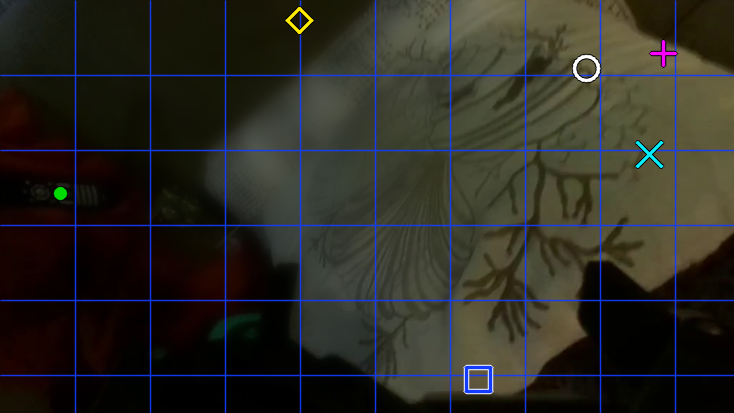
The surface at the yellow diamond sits 75.0 cm from the camera.
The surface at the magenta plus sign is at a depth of 40.9 cm.
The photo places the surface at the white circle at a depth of 41.0 cm.
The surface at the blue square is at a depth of 36.0 cm.
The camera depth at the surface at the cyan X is 35.4 cm.
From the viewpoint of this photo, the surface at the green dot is 78.1 cm away.
